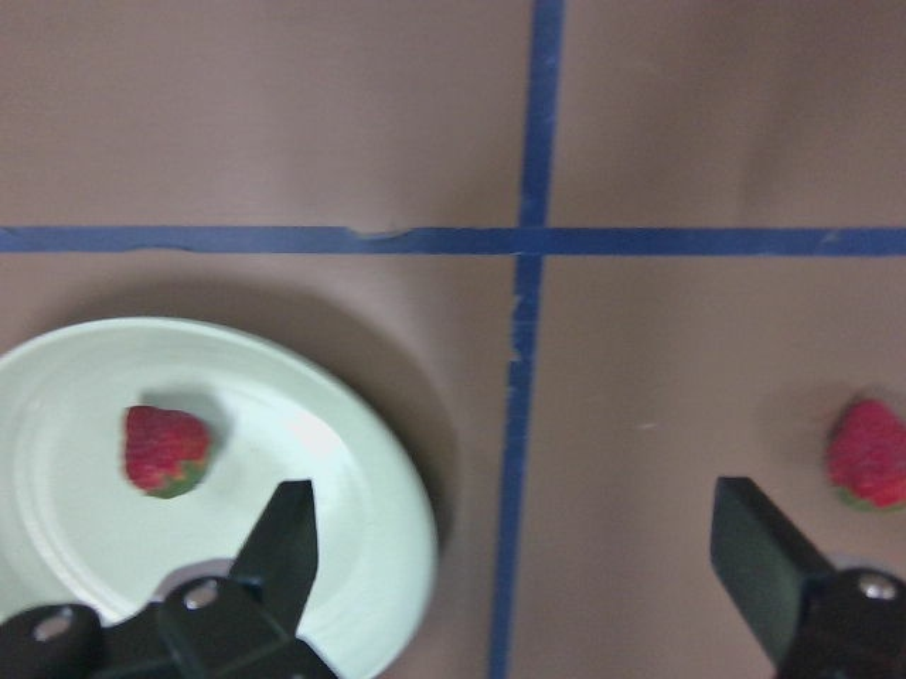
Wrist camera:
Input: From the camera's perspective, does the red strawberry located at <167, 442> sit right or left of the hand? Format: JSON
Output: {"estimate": "left"}
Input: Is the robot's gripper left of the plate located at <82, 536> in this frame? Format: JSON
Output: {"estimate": false}
